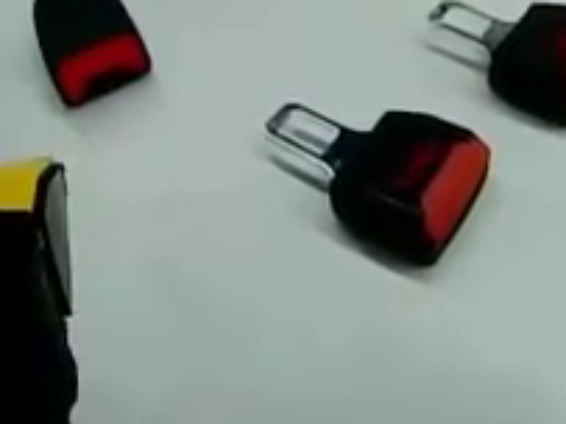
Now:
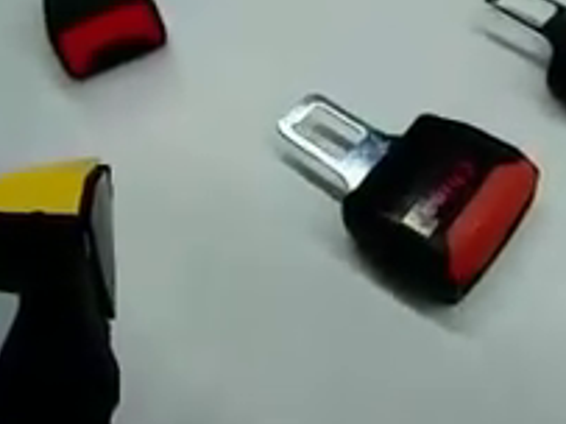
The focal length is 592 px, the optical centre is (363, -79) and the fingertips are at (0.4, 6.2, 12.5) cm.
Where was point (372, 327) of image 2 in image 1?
[357, 293]
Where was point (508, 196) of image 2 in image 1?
[468, 172]
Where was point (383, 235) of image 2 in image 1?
[365, 212]
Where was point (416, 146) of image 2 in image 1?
[385, 137]
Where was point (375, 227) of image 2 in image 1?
[358, 207]
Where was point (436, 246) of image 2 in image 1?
[413, 214]
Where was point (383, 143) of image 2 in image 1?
[355, 139]
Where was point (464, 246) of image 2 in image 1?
[435, 215]
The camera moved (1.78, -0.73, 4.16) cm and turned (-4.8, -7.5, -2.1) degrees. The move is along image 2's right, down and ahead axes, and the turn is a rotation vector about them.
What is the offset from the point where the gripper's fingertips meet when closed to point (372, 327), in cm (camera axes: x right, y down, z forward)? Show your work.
Match in image 1: (357, 293)
Lens distortion: too large to triangulate
Depth by eye ~ 15.0 cm
Right of the camera ~ 0.3 cm
Down from the camera ~ 12.5 cm
From the fingertips = (right, down, depth) - fingertips = (0.3, 12.5, 15.0) - (0.4, 6.2, 12.5) = (-0.1, 6.3, 2.5) cm
Between the fingers? no
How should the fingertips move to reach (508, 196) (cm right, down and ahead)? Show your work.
Match in image 1: (468, 172)
Lens distortion: too large to triangulate
Depth by eye ~ 16.4 cm
Right of the camera ~ 4.5 cm
Down from the camera ~ 8.5 cm
From the fingertips = (right, down, depth) - fingertips = (4.5, 8.5, 16.4) - (0.4, 6.2, 12.5) = (4.1, 2.3, 3.9) cm
Between the fingers? no
